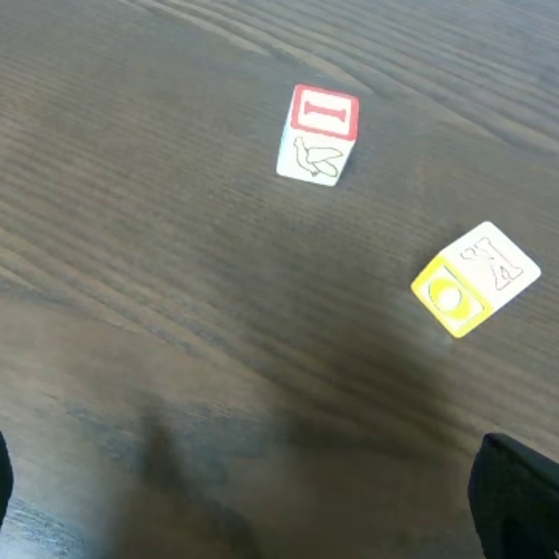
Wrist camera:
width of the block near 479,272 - 4.1 centimeters.
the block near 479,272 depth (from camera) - 19.0 centimeters.
